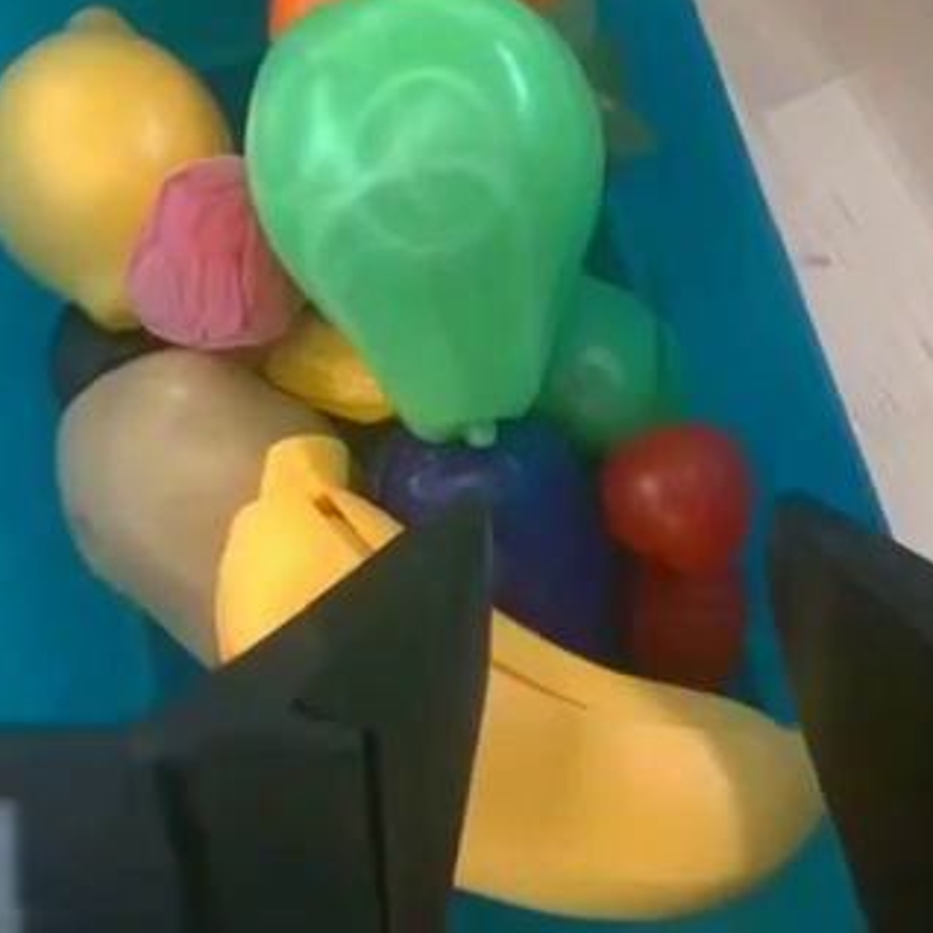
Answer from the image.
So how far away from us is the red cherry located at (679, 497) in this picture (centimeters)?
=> 15.1 cm.
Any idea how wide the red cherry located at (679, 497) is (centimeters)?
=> 2.3 cm.
